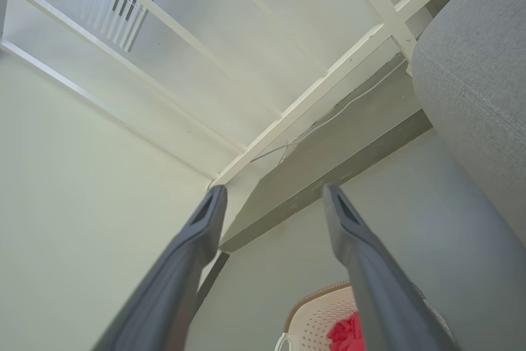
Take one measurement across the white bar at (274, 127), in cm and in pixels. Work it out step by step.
Physical size ≈ 76.2 cm
Edge pixels: (212, 183), (386, 27)
Size in the image = √((386 - 212)² + (183 - 27)²) = 234 px
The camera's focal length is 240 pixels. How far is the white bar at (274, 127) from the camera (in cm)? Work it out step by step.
Depth = focal length × physical size / size in the image = 240 × 76.2 / 234 = 78.2 cm
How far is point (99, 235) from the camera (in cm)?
83.2
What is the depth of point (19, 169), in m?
0.713
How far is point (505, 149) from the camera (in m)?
0.192
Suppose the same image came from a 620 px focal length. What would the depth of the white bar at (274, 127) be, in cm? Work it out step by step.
Depth = focal length × physical size / size in the image = 620 × 76.2 / 234 = 201.9 cm
